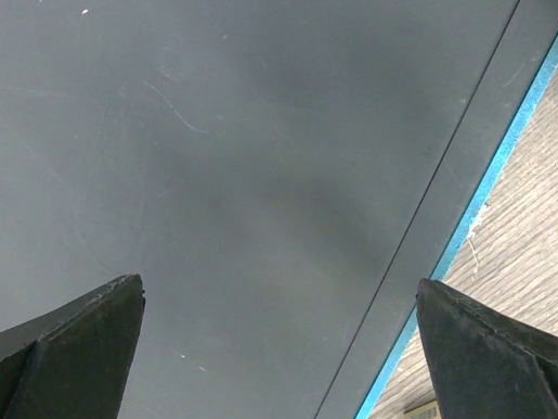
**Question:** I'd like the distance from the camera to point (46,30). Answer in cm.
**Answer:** The depth is 19.6cm.

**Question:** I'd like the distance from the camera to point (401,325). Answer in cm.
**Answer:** The depth is 18.6cm.

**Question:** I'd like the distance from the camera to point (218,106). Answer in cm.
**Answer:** The depth is 18.5cm.

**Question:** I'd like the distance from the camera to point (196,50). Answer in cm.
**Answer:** The depth is 18.2cm.

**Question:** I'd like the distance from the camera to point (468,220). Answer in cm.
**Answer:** The depth is 17.1cm.

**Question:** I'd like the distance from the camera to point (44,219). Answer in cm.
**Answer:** The depth is 21.8cm.

